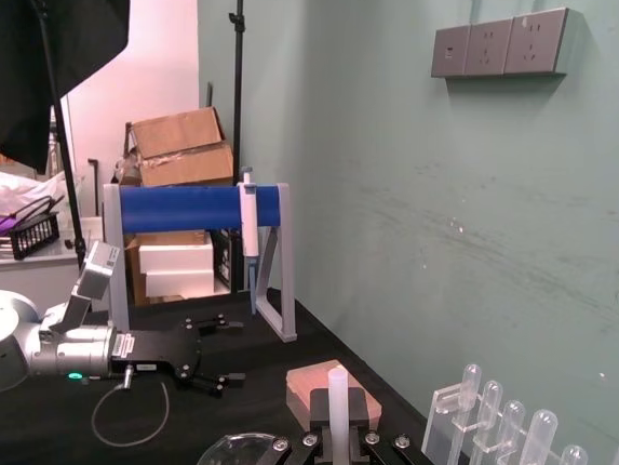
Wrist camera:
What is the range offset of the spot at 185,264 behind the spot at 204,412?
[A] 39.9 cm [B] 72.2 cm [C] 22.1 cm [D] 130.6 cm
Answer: [D] 130.6 cm
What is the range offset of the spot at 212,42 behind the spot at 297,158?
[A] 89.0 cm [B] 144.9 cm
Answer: [A] 89.0 cm
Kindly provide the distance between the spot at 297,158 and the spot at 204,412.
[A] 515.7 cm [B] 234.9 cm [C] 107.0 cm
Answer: [C] 107.0 cm
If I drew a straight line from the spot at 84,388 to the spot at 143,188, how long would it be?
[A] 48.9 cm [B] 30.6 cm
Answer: [B] 30.6 cm
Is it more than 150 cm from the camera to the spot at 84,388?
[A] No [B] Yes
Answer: [A] No
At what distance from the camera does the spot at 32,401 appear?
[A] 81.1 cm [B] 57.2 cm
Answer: [B] 57.2 cm
